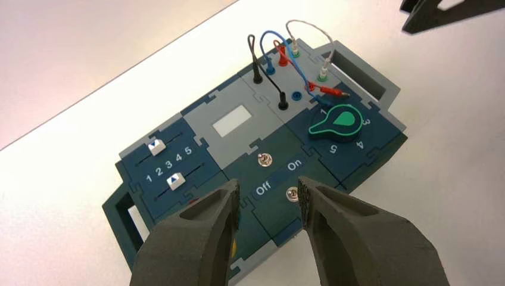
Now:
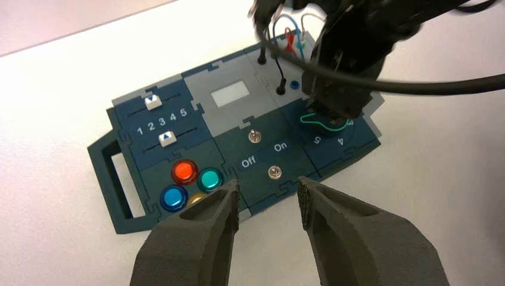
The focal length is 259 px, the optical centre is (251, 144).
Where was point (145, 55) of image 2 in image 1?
[149, 101]
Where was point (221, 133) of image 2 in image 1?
[230, 164]
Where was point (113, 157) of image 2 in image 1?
[129, 211]
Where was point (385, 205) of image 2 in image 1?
[432, 205]
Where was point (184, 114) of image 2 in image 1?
[189, 152]
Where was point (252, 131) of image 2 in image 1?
[260, 155]
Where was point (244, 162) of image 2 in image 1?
[259, 189]
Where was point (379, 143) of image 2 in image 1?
[405, 138]
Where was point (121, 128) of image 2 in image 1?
[130, 179]
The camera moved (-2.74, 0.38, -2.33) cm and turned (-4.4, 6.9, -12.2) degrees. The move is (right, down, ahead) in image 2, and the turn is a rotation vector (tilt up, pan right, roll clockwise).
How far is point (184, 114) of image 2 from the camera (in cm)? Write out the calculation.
In image 1: (189, 152)
Lens distortion: small
With the camera's turn undone = (189, 152) rotated by (4.4, -6.9, 12.2) degrees = (157, 115)
Disparity in x = 157 - 184 = -27 px
Pixels from centre = 157 - 251 = -94 px
Depth = (focal length * move right - pixels from centre * move ahead) / disparity = (259 * (-2.74) - (-94) * (-2.33)) / (-27) = (-709.66 - 219.02) / (-27) = -928.68 / (-27) = 34.4 cm
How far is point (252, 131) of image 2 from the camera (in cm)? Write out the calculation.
In image 1: (260, 155)
Lens distortion: small
With the camera's turn undone = (260, 155) rotated by (4.4, -6.9, 12.2) degrees = (229, 134)
Disparity in x = 229 - 252 = -23 px
Pixels from centre = 229 - 251 = -22 px
Depth = (focal length * move right - pixels from centre * move ahead) / disparity = (259 * (-2.74) - (-22) * (-2.33)) / (-23) = (-709.66 - 51.26) / (-23) = -760.92 / (-23) = 33.1 cm
